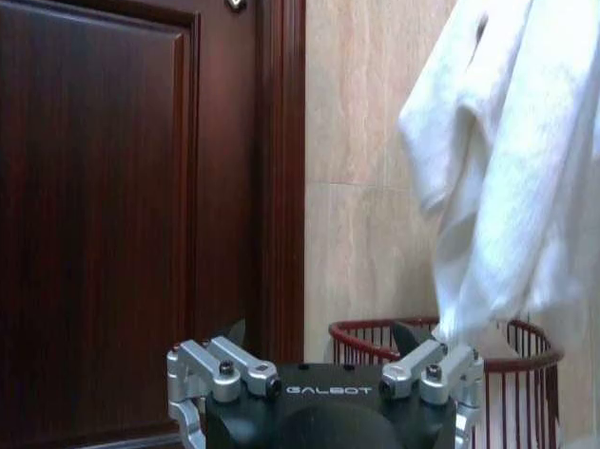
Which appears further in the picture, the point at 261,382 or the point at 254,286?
the point at 254,286

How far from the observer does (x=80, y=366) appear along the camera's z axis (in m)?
0.553

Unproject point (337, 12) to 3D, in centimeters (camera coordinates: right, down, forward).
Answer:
(7.3, -31.1, 60.0)

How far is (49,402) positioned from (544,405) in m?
0.776

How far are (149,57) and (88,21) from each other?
0.352 ft

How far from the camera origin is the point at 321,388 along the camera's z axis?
13.0 cm

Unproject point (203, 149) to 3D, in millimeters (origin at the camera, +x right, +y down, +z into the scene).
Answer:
(-189, -113, 614)

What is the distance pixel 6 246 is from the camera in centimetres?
52.6

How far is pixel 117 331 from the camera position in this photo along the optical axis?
570mm

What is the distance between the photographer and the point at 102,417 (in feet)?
1.840

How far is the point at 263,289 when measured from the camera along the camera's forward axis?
554mm

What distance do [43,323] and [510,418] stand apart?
0.734 m

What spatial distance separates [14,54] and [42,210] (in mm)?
202

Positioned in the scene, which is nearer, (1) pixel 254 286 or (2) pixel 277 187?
(2) pixel 277 187

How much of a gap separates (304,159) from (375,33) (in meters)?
0.259

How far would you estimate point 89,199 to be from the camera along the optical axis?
56.1 cm

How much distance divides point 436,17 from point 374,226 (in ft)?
1.250

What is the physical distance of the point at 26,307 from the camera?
53.3 centimetres

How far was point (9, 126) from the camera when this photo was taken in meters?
0.529

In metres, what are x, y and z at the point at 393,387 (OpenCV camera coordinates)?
(0.038, 0.049, 0.124)
